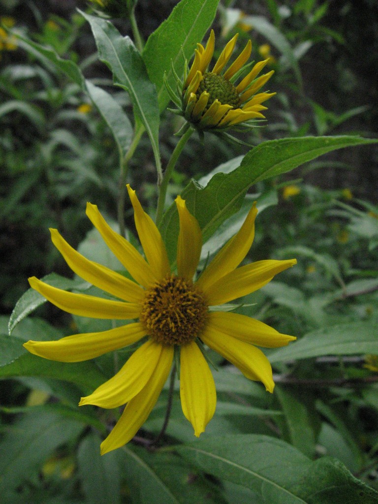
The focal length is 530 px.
What's the overall length of the yellow petal @ (87, 344)?
a) 5.6cm
b) 1.4cm
c) 2.8cm
c
Please determine how far apart the sunflower-like flower @ (165, 318) and the yellow petal @ (87, 344) are.
2.3cm
The disc floret @ (173, 311) — how wide is it in reality?
1.7cm
Find the true width of the sunflower-like flower @ (165, 318).
a) 12.2cm
b) 4.0cm
c) 7.0cm
d) 2.3cm
c
